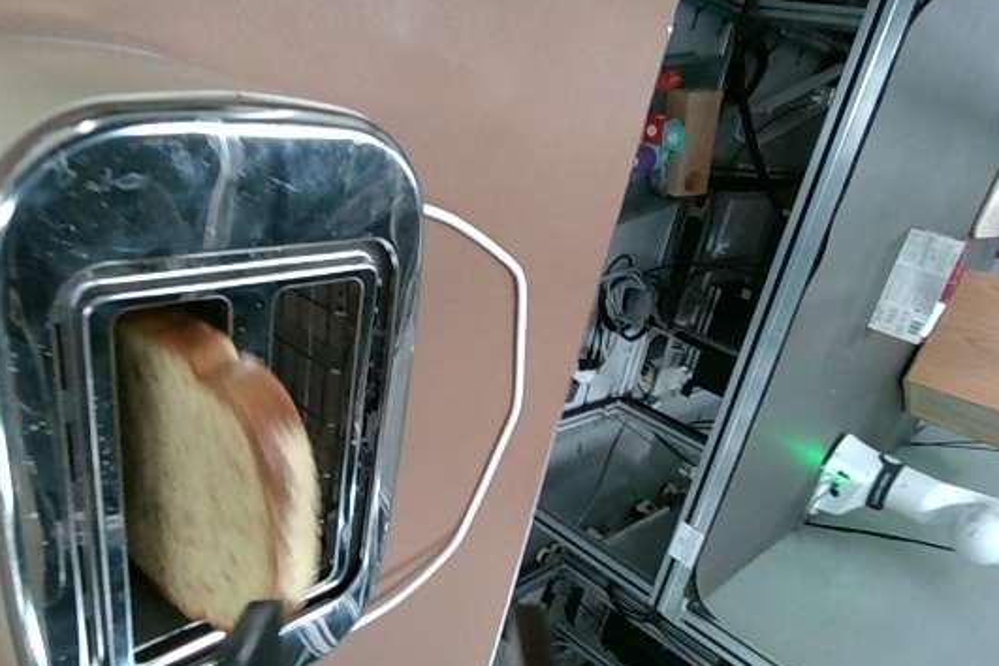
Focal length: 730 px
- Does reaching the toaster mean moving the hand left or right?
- Left.
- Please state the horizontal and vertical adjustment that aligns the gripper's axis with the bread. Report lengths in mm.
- Left 54 mm, then up 25 mm.
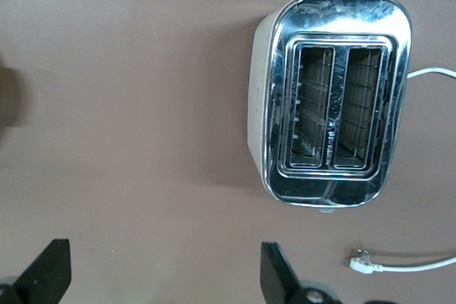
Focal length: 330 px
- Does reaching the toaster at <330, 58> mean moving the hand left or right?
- Right.
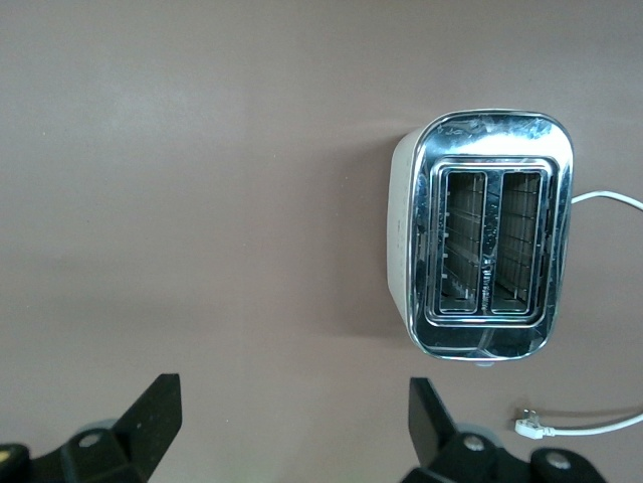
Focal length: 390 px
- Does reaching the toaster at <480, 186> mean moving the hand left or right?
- Right.
